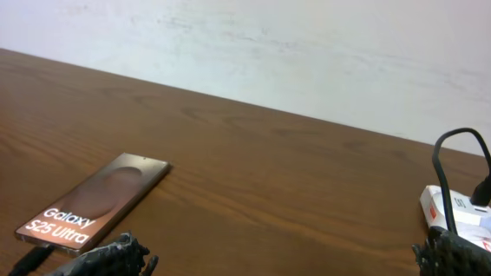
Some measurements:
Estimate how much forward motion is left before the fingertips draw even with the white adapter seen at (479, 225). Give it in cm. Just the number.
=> 16.7
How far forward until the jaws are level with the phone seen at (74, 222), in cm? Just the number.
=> 15.9
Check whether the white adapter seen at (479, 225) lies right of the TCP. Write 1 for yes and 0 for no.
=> 1
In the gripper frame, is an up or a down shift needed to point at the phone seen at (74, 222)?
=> down
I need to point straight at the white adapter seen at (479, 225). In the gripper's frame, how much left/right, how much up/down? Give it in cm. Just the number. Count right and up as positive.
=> (21.5, -11.9)
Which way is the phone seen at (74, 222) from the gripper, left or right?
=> left
